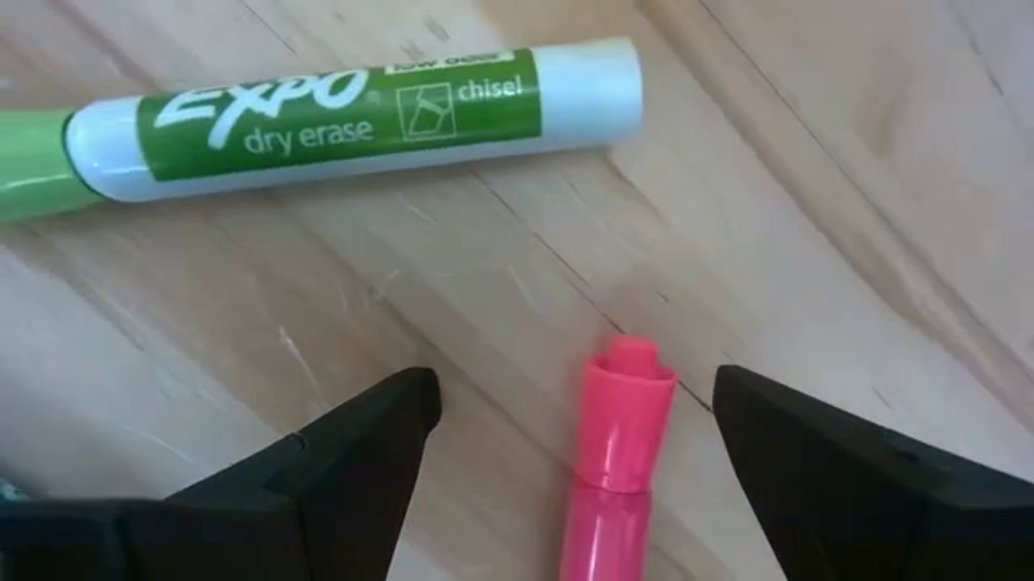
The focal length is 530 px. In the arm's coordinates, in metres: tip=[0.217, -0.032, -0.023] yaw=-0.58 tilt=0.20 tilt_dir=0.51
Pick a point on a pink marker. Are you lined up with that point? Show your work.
Pink marker: pixel (630, 384)
Going straight down, the gripper lands at: (569, 382)
Error right in the image ~ 0.006 m
Error up in the image ~ 0.007 m
Image right, in the arm's axes = (cos(yaw), sin(yaw)) = (cos(-0.58), sin(-0.58)) = (0.836, -0.548)
Image up, in the arm's axes = (-sin(yaw), cos(yaw)) = (0.548, 0.836)
Move = error right * image right + error up * image up = 0.006 * (0.836, -0.548) + 0.007 * (0.548, 0.836) = (0.009, 0.003) m
New position = tip + move = (0.217, -0.032) + (0.009, 0.003) = (0.226, -0.029) m
Length of the move = sqrt(0.009**2 + 0.003**2) = 0.009 m
Lined up (within 0.02 m)? 0.009 < 0.02, so yes
